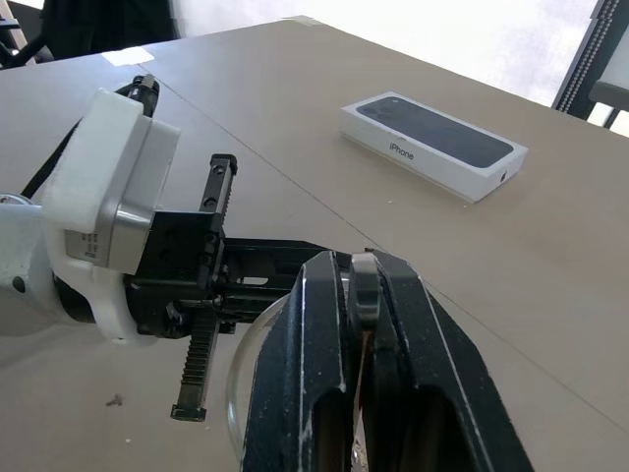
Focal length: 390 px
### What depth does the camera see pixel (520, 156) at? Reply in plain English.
I'd say 0.386 m.

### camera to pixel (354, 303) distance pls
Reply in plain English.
Roughly 0.068 m.

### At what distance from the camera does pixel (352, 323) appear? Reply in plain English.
The depth is 0.068 m.

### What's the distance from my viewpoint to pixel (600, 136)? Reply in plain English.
That's 0.477 m.

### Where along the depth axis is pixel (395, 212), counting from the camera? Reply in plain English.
0.351 m, roughly.

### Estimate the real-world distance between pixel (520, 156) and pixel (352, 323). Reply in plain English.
The distance is about 0.388 m.

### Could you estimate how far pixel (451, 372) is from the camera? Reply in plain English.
Around 0.060 m.

